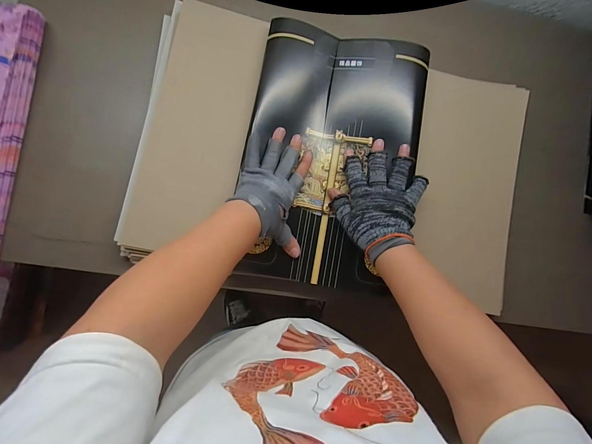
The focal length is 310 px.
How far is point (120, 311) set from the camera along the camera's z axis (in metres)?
0.238

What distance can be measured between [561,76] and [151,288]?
2.652ft

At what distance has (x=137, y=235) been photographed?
458 mm

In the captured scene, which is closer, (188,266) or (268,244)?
(188,266)

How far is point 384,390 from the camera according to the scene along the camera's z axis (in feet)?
0.818

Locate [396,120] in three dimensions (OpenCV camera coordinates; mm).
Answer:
(156, -157, 473)

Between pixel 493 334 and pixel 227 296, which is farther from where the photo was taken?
pixel 227 296

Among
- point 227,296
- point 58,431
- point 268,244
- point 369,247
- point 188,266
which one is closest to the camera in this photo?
point 58,431

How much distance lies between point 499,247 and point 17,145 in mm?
779

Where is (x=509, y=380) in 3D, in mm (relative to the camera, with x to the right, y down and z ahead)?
(186, 138, 267)

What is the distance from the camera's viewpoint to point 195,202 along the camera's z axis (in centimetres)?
49.4

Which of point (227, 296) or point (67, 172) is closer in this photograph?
point (67, 172)

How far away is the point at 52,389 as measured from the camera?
0.612 feet

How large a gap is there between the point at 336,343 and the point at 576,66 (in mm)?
720

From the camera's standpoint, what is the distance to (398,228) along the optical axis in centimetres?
42.1

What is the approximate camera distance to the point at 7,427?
0.551ft

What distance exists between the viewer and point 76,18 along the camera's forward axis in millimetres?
489

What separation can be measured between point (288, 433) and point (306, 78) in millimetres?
453

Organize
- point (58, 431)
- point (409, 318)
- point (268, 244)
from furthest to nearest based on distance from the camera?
point (268, 244) > point (409, 318) > point (58, 431)

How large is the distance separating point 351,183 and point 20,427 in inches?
16.16

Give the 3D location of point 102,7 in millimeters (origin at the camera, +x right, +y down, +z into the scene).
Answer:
(-312, -346, 494)

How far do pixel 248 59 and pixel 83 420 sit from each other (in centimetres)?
50.3

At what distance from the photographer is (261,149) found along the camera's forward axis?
1.514 feet
